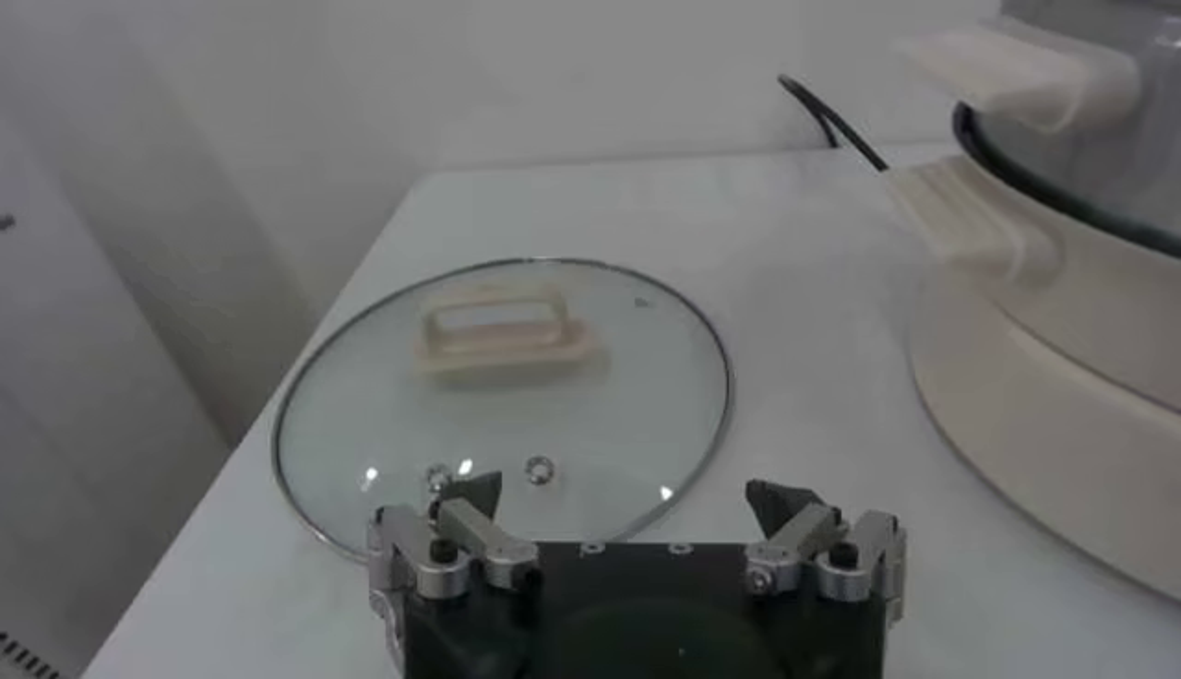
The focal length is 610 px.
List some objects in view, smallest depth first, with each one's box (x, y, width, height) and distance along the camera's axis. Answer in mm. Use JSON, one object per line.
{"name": "cream electric cooker", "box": [886, 0, 295, 598], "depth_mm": 249}
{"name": "glass pot lid", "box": [273, 258, 460, 301], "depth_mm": 364}
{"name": "black power cord", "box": [779, 76, 110, 96], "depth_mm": 628}

